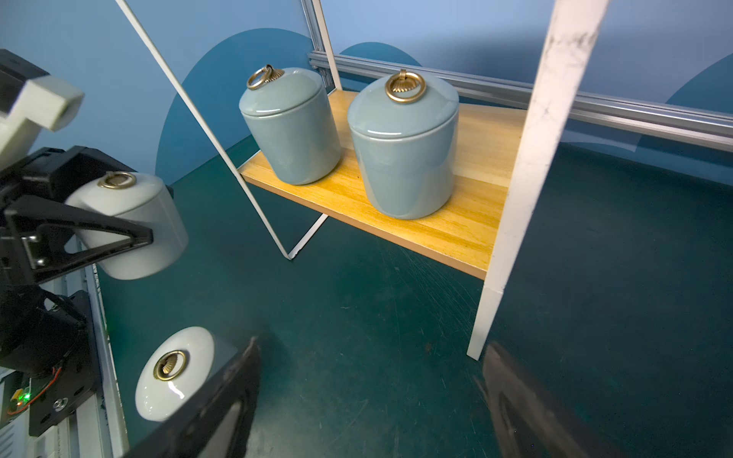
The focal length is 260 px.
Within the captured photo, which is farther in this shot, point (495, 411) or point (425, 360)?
point (425, 360)

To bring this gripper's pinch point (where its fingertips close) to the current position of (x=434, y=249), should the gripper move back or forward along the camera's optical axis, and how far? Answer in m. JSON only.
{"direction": "forward", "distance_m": 0.094}

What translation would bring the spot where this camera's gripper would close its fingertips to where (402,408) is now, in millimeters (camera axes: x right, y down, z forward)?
(38, 137, 173)

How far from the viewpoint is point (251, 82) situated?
0.734ft

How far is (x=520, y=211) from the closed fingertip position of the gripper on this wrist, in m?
0.094

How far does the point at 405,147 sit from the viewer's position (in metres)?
0.159

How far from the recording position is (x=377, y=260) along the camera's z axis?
392 millimetres

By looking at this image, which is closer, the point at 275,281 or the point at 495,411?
the point at 495,411

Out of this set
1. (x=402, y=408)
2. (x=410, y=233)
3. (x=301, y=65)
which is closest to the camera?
(x=410, y=233)

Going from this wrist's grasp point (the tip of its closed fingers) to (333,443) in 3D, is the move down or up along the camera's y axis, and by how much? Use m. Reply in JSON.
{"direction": "down", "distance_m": 0.164}

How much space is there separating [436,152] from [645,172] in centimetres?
47.3

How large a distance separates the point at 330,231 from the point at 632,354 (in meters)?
0.396

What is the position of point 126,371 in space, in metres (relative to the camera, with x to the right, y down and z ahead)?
(-0.319, 0.195, 0.343)

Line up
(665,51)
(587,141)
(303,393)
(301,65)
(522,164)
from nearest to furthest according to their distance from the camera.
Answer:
1. (522,164)
2. (303,393)
3. (665,51)
4. (587,141)
5. (301,65)

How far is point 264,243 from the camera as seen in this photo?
45.3 centimetres

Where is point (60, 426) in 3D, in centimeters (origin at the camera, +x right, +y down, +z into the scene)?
(-36.9, 23.8, 31.1)

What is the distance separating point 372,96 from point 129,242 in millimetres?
236

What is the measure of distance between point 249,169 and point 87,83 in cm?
49.5

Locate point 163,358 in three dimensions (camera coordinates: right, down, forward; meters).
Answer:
(-0.192, 0.127, 0.244)

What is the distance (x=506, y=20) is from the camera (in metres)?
0.447

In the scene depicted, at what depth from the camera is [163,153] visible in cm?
63.4

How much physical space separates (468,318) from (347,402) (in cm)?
16.6

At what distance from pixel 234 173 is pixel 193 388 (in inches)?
8.12

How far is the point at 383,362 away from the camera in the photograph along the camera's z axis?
29.9cm

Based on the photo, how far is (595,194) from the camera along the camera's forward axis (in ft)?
1.316

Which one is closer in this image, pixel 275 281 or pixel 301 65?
pixel 275 281

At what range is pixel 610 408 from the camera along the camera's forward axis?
0.242 m
